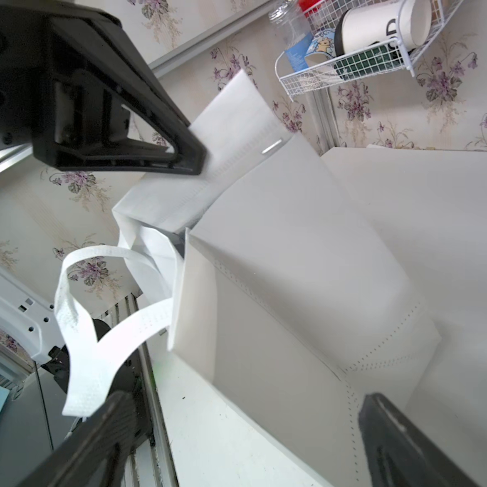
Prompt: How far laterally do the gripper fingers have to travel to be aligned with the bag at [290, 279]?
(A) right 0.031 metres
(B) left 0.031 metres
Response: (A) right 0.031 metres

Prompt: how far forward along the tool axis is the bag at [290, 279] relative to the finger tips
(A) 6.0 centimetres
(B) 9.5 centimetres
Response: (B) 9.5 centimetres

